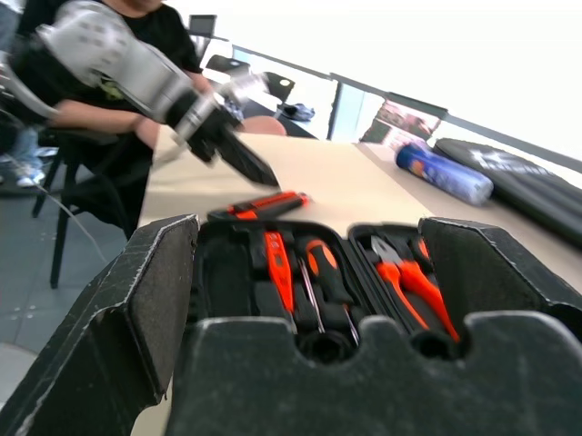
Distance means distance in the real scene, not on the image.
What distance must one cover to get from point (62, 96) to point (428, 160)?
0.536 m

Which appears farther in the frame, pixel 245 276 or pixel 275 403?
pixel 245 276

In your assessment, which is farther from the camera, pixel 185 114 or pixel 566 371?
pixel 185 114

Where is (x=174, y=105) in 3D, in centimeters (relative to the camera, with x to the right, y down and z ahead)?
(-11.5, -10.7, 35.5)

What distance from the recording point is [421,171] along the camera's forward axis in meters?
0.631

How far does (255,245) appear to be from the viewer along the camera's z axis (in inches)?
12.86

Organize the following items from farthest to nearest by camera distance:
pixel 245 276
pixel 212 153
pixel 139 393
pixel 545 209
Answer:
pixel 545 209, pixel 212 153, pixel 245 276, pixel 139 393

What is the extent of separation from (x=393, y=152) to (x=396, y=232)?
0.419 m

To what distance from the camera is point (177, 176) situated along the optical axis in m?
0.483

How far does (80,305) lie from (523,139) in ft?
3.631

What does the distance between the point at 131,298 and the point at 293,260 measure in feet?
0.884

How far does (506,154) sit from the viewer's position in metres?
0.736

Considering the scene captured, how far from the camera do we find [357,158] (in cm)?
69.4

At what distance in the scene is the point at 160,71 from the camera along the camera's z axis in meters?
0.341

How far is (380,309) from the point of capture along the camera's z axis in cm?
26.8

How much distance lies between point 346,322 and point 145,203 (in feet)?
0.869

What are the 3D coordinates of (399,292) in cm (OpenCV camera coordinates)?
(8.7, 6.3, 28.9)

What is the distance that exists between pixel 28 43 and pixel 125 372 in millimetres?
360

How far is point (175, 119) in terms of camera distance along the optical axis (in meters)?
0.363

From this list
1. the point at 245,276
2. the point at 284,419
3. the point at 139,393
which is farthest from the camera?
the point at 245,276

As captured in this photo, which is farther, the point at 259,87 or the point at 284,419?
the point at 259,87

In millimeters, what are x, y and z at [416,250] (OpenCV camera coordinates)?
(122, 35, 354)

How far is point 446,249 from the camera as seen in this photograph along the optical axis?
90 mm
